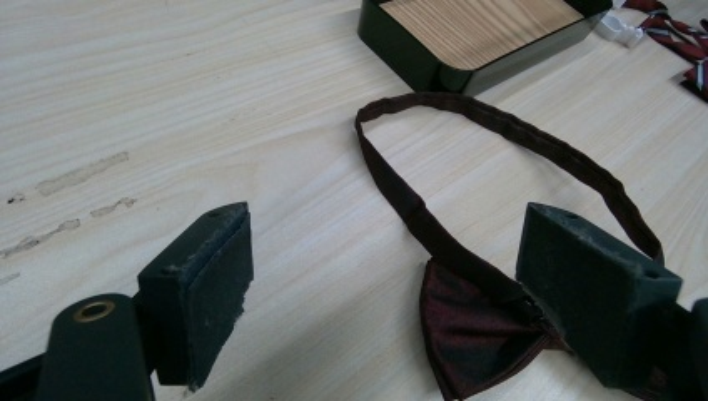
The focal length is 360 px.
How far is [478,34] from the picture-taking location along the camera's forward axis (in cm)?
26.6

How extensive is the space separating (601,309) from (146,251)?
0.16m

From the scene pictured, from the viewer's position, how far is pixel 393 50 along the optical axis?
23.4 centimetres

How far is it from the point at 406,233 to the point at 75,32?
8.82 inches

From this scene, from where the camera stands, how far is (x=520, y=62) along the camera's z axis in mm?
249

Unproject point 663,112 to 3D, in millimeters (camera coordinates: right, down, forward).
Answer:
(235, -67, 273)

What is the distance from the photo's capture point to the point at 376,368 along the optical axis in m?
0.15

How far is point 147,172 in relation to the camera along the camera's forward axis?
0.17m

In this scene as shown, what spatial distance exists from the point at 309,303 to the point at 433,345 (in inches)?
2.12

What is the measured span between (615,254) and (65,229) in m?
0.19

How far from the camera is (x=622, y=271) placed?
0.218 ft

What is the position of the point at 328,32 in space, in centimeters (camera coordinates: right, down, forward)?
(-1.8, -11.7, 25.1)

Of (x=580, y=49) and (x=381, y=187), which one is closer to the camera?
(x=381, y=187)

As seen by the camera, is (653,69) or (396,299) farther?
(653,69)

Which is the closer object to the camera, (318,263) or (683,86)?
(318,263)

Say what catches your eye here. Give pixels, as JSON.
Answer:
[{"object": "dark bow tie", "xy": [476, 333]}]

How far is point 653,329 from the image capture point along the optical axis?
6.5 cm

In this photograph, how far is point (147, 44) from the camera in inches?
8.53
